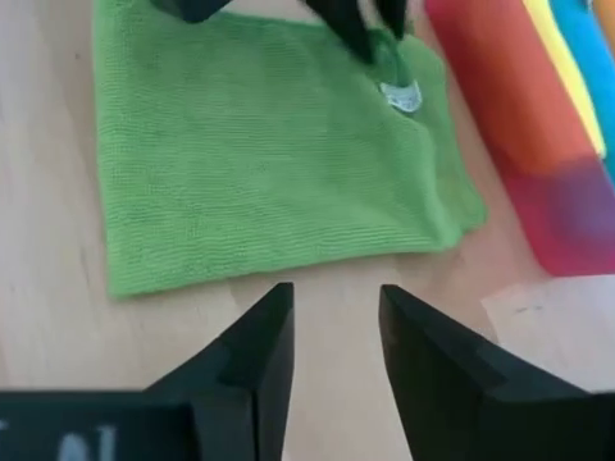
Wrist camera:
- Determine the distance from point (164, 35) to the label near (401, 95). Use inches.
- 5.9 in
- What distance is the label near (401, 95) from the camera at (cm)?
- 27.2 cm
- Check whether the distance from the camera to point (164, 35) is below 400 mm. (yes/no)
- yes
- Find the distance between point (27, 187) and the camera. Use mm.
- 183 mm
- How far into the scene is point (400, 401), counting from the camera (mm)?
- 91 mm
